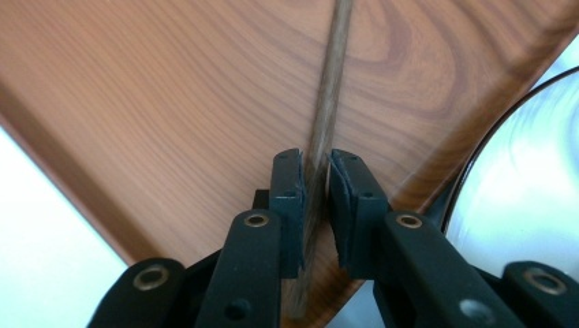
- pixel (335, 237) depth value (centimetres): 9
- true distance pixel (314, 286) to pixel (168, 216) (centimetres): 6
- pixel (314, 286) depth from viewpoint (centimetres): 10
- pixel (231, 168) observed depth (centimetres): 11
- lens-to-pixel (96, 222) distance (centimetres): 10
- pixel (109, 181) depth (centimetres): 11
